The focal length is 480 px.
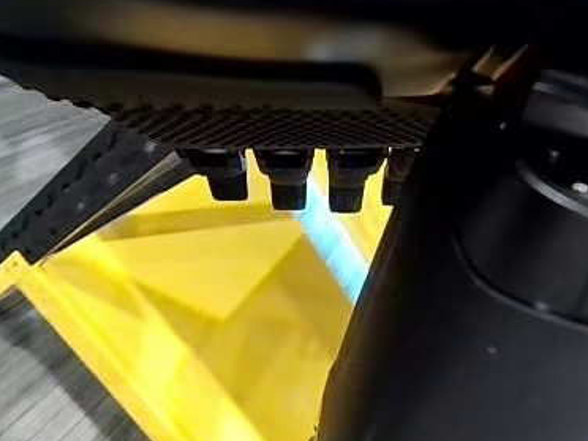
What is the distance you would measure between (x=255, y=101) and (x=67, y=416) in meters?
0.695

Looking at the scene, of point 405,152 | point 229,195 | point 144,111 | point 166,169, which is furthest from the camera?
point 166,169

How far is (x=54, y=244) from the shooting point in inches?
18.96

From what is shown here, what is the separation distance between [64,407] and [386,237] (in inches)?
27.24

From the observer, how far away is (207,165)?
0.156 metres

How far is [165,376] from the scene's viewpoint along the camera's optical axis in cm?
56.7

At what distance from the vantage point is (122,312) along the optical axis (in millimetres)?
565

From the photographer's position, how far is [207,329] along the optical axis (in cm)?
63.6

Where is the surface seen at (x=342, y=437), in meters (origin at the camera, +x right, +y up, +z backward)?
(0.007, -0.031, -0.066)

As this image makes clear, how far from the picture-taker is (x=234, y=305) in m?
0.684

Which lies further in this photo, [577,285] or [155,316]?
[155,316]

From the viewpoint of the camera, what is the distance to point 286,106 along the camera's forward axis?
0.204 feet

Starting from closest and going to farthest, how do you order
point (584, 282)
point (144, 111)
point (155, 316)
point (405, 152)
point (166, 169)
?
point (584, 282)
point (144, 111)
point (405, 152)
point (166, 169)
point (155, 316)

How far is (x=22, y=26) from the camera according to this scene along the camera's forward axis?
51mm

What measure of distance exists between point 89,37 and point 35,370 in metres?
0.691

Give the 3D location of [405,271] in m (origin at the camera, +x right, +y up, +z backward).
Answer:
(0.013, -0.006, -0.056)

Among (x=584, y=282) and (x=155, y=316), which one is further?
(x=155, y=316)

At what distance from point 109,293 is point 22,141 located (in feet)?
1.140

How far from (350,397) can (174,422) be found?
54.8cm

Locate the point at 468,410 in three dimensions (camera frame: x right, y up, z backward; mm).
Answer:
(20, -22, -54)

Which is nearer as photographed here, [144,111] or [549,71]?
[549,71]

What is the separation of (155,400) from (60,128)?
500 millimetres

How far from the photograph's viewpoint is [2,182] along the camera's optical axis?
2.339 ft
